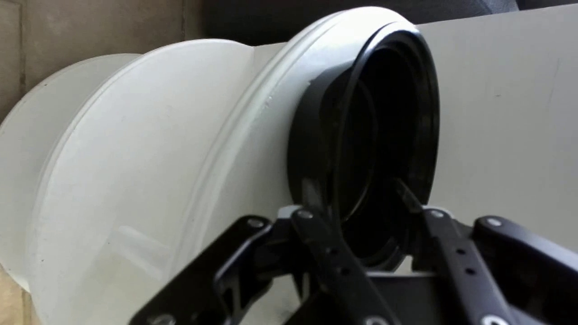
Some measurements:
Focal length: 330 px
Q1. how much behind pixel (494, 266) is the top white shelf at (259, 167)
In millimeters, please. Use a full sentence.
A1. Subtracting the depth of pixel (494, 266) from that of the top white shelf at (259, 167) gives 86 mm.

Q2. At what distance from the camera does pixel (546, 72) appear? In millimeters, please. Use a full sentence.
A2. The camera sees pixel (546, 72) at a depth of 291 mm.

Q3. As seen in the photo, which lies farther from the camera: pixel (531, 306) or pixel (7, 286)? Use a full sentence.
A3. Comparing pixel (531, 306) with pixel (7, 286), the object at greater depth is pixel (7, 286).

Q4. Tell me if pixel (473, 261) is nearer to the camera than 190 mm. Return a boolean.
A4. true

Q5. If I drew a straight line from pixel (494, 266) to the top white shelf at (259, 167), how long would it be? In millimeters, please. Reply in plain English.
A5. Straight-line distance, pixel (494, 266) to the top white shelf at (259, 167): 129 mm.

